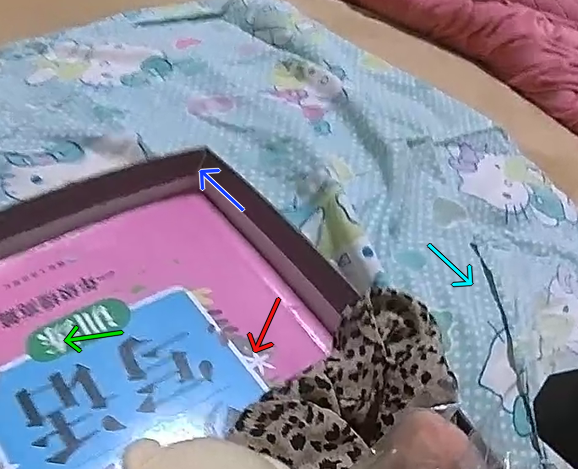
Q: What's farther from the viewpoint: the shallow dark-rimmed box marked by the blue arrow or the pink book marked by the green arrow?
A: Of the shallow dark-rimmed box marked by the blue arrow and the pink book marked by the green arrow, the more remote from the camera is the shallow dark-rimmed box.
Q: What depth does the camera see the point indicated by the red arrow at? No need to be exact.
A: From the look of it, the point indicated by the red arrow is 9 inches from the camera.
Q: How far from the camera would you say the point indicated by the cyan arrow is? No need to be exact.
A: The camera sees the point indicated by the cyan arrow at a depth of 12 inches.
